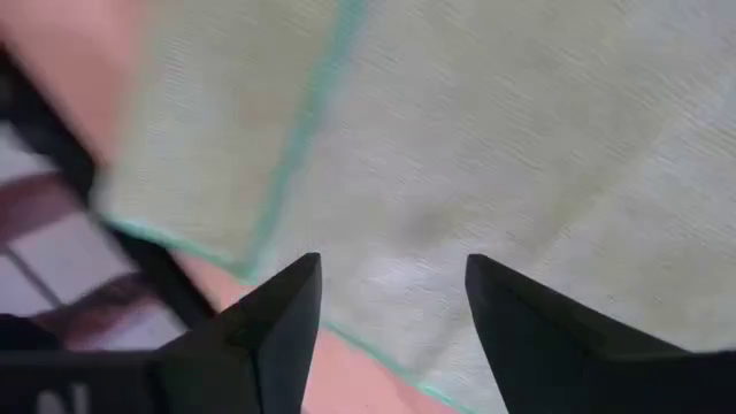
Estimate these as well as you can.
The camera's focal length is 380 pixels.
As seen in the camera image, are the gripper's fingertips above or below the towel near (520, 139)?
Below
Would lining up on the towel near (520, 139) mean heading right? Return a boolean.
True
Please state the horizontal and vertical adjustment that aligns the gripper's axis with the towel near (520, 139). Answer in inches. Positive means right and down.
1.8, -1.2
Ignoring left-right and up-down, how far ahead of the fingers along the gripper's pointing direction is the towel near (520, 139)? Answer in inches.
1.7
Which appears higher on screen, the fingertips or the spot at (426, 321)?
The fingertips
